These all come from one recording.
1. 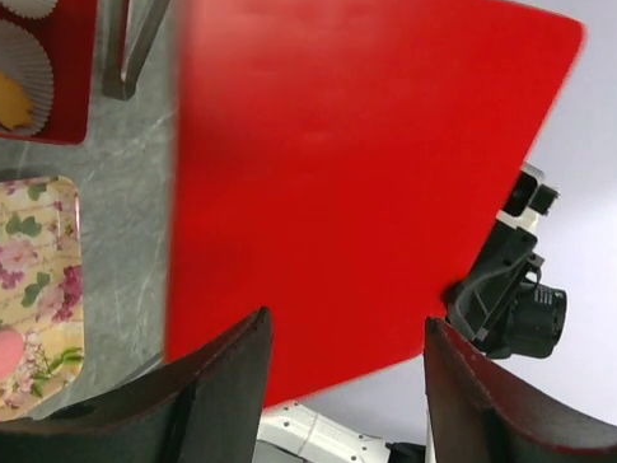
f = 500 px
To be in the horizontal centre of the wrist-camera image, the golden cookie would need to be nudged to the right.
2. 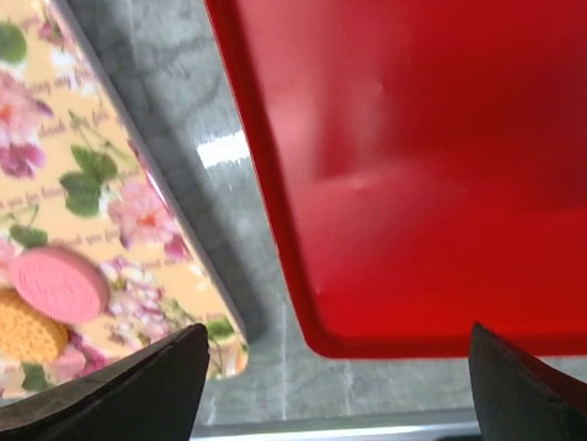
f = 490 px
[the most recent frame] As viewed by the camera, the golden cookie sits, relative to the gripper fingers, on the left.
